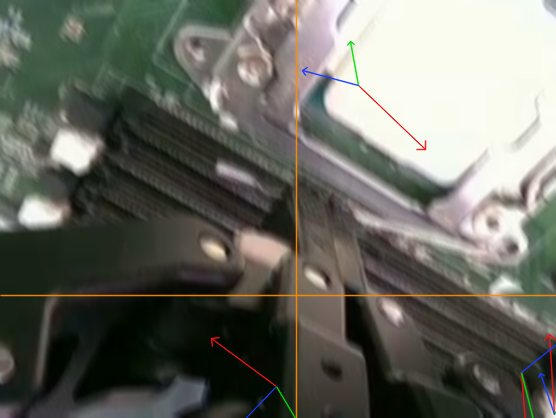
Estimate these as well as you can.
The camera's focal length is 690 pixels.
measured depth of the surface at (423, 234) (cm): 18
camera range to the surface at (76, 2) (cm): 15
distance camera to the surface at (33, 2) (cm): 15
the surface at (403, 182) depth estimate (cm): 17
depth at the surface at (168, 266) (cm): 10
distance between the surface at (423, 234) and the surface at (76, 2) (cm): 10
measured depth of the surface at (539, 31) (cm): 14
